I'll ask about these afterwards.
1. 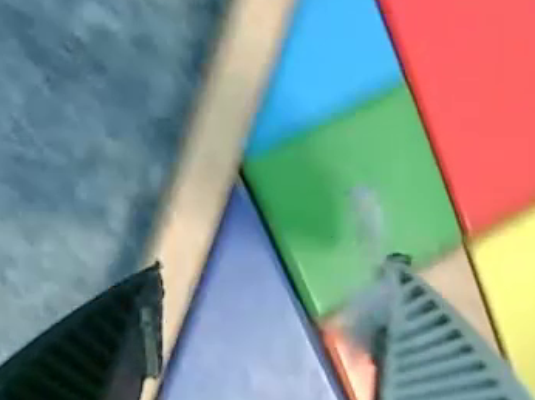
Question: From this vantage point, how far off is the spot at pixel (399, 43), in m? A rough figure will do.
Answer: Approx. 0.14 m

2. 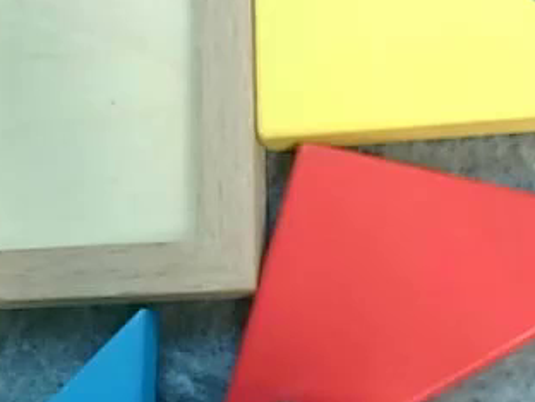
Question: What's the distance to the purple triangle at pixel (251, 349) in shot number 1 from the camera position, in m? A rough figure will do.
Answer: Approx. 0.15 m

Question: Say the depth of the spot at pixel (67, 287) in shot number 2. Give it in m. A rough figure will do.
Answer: Approx. 0.14 m

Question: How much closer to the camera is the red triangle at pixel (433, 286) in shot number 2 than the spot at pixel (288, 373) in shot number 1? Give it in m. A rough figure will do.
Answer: 0.03 m

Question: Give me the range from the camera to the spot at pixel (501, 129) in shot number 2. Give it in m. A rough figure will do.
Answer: Approx. 0.13 m

